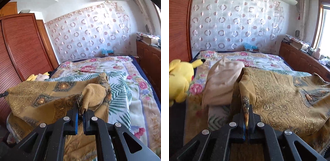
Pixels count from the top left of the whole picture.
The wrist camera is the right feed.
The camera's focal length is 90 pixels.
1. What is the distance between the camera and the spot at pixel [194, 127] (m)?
0.357 meters
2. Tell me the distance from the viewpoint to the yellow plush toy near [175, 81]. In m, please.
0.372 meters
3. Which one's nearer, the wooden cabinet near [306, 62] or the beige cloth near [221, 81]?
the beige cloth
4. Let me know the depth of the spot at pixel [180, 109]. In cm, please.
40.0 centimeters
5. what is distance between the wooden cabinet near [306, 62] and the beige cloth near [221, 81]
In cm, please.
173.1 centimeters
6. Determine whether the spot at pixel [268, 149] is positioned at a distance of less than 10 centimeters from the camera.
yes
